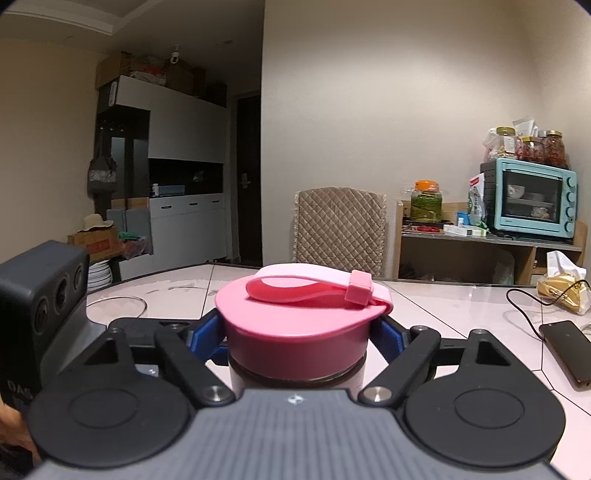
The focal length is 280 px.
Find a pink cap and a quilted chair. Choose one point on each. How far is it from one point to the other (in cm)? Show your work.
Pink cap: at (296, 332), depth ≈ 10.5 cm
Quilted chair: at (340, 229), depth ≈ 122.1 cm
Offset across the image ≈ 23.0 cm
Depth offset = 122.1 - 10.5 = 111.6 cm
Total distance = √(offset across the image² + depth offset²) = √(23.0² + 111.6²) = 113.9 cm
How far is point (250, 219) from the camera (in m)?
3.210
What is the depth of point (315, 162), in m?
1.357
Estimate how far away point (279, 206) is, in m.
1.475
